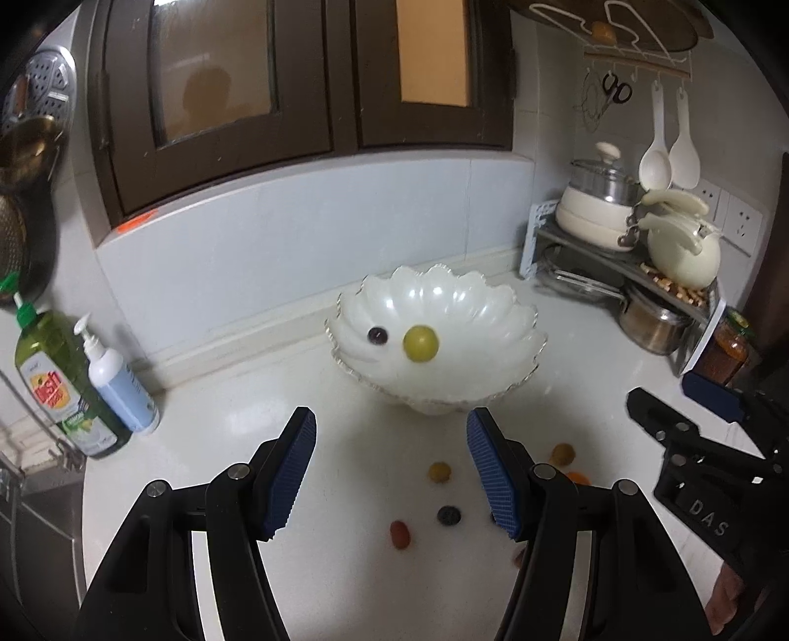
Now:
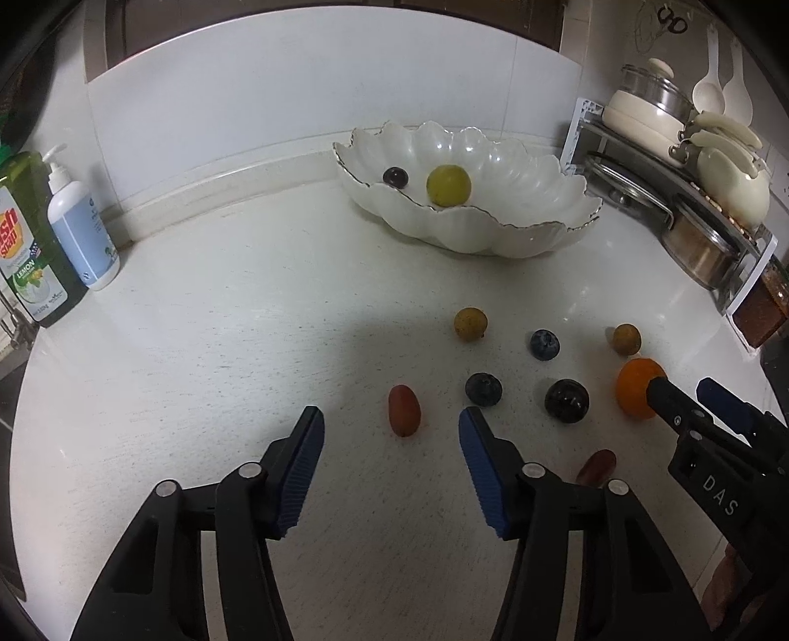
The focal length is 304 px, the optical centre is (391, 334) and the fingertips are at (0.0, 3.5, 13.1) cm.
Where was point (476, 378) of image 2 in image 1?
[443, 510]
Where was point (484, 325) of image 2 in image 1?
[449, 472]
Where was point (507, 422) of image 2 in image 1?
[466, 532]
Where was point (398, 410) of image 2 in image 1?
[396, 536]
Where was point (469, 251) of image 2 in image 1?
[438, 414]
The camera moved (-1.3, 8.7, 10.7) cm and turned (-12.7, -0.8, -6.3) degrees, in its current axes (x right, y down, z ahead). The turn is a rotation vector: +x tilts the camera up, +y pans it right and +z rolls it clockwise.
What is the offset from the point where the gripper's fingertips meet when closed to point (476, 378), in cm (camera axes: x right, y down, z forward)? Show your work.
In image 1: (443, 510)
Lens distortion: too large to triangulate
Depth ≈ 17.2 cm
Right of the camera ≈ 5.0 cm
Down from the camera ≈ 2.6 cm
Offset = (right, down, depth) - fingertips = (5.0, 2.6, 17.2) - (0.0, 3.5, 13.1) = (5.0, -0.9, 4.1) cm
If I closed now, would that point be between the fingertips? no
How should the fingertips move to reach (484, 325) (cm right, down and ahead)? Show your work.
In image 1: (449, 472)
Lens distortion: too large to triangulate
Depth ≈ 19.6 cm
Right of the camera ≈ 6.3 cm
Down from the camera ≈ -0.6 cm
Offset = (right, down, depth) - fingertips = (6.3, -0.6, 19.6) - (0.0, 3.5, 13.1) = (6.3, -4.1, 6.5) cm
If I closed now, would that point be between the fingertips? no
